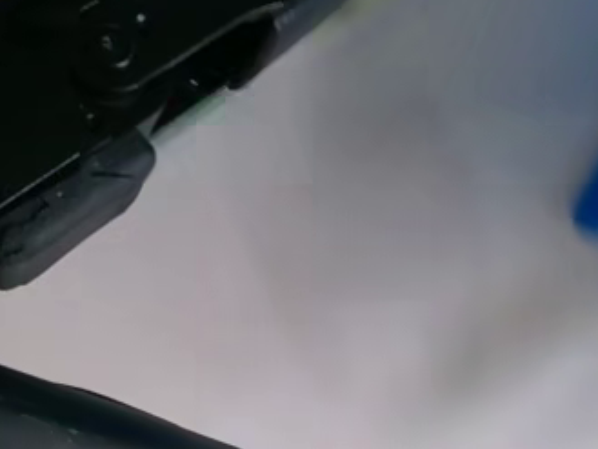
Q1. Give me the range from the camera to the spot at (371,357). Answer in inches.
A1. 12.6 in.

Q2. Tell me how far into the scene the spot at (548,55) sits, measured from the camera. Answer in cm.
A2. 23.4 cm.

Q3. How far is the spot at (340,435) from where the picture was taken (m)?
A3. 0.353 m.

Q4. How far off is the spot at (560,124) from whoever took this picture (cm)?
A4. 24.9 cm.

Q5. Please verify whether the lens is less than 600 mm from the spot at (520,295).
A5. Yes.

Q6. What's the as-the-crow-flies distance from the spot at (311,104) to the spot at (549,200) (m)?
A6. 0.093 m.

